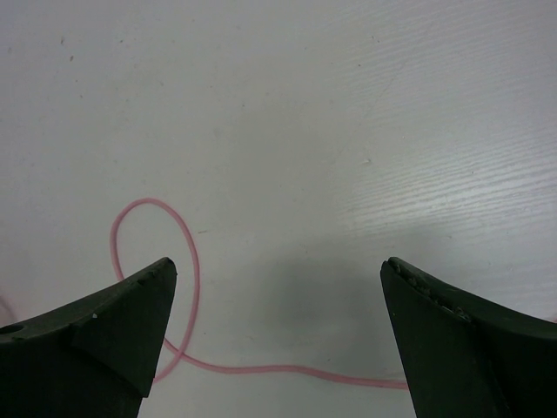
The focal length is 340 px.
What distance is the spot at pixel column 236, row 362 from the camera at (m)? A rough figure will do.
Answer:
approximately 0.28 m
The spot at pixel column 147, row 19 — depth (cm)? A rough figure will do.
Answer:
approximately 33 cm
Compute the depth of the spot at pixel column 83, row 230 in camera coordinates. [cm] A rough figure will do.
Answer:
approximately 35 cm
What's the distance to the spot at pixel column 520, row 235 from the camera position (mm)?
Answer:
approximately 212 mm
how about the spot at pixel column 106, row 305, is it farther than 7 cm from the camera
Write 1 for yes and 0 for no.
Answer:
1
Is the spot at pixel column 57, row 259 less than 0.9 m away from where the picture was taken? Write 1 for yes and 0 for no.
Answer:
1
